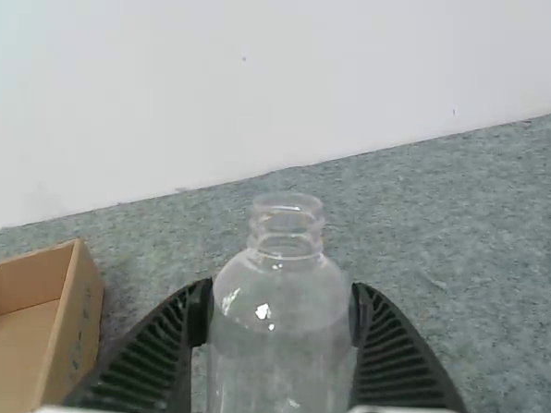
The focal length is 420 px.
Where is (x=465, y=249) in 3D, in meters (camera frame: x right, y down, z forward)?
(0.152, 0.035, 0.334)

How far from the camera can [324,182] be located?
45.0 cm

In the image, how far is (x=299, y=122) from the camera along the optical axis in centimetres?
46.1

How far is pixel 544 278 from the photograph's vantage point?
0.984 feet

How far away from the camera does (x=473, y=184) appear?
1.337ft

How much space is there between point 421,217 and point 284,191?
141 mm

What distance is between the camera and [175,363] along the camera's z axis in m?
0.092

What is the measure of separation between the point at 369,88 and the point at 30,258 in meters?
0.362

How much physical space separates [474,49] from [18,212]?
1.724 ft

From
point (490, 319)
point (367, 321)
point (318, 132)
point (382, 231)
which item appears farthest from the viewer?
point (318, 132)

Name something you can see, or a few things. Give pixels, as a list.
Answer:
- clear open bottle (287,263)

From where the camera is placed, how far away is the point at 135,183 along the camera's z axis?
0.463m

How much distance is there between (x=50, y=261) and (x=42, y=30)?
207mm

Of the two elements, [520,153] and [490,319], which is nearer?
[490,319]

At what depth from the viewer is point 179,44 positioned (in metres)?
0.399

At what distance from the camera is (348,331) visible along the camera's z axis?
11.8 centimetres

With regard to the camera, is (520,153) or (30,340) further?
(520,153)

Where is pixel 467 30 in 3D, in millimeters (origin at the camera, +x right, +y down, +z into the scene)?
(202, -186, 441)
